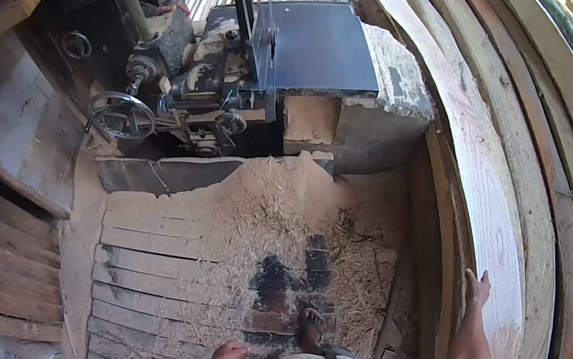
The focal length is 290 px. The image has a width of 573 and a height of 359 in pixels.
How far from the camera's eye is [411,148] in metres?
1.331

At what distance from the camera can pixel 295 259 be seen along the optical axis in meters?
1.521

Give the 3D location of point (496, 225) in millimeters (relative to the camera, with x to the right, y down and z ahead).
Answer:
(746, 166, 803)

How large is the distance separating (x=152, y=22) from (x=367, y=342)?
182.2 centimetres

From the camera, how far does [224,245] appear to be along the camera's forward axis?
1.519m

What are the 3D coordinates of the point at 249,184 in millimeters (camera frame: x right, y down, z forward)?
(-198, 28, 1520)

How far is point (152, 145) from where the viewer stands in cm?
168.2

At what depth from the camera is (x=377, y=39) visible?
1.287 metres

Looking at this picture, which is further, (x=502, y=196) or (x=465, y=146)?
(x=465, y=146)

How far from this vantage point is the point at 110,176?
155.4 cm

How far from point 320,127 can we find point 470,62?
94.8 cm

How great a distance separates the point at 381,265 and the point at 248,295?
2.425ft

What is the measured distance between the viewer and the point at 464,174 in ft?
3.039

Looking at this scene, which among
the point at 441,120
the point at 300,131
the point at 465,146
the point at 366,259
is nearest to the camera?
the point at 465,146

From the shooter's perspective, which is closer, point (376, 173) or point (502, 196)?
point (502, 196)

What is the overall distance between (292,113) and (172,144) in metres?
0.866

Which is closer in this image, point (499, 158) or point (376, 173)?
point (499, 158)

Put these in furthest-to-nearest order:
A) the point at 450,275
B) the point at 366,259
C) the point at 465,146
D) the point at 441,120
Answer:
1. the point at 366,259
2. the point at 441,120
3. the point at 465,146
4. the point at 450,275

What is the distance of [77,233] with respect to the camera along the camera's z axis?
1.560m

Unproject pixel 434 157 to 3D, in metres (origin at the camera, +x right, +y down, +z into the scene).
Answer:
(0.633, -0.090, 1.105)

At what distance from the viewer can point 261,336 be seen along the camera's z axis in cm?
132.5

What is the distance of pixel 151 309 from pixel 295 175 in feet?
3.634

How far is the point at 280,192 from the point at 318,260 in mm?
419
